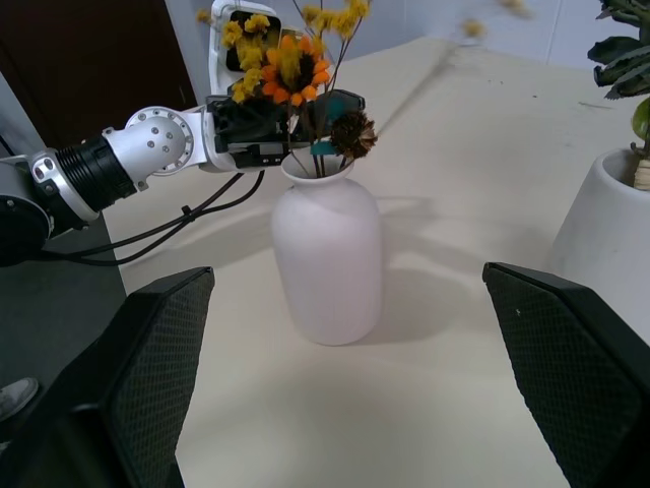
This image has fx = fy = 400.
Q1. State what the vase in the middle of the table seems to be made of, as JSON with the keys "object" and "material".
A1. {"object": "vase", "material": "ceramic"}

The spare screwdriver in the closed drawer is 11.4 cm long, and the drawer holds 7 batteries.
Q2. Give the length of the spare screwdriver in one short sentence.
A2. The spare screwdriver is 11.4 cm long.

Q3. Depth of the short vase at x=327, y=264 from the viewer? A rough figure will do.
A3. About 0.27 metres.

Q4. dist the surface at x=387, y=110 to the short vase at x=327, y=264? A rough figure will do.
A4. About 0.46 metres.

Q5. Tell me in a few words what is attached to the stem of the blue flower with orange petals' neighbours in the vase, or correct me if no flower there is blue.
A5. No blue flower; they're yellow, orange and brown

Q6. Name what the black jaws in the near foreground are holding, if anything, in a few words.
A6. Nothing, the jaws are empty

Q7. I need to know which of the surface at x=387, y=110 and the surface at x=381, y=402 is farther from the camera.
A7. The surface at x=387, y=110.

Q8. Which is the closer of the two, the surface at x=455, y=219 or the surface at x=312, y=153?
A8. The surface at x=312, y=153.

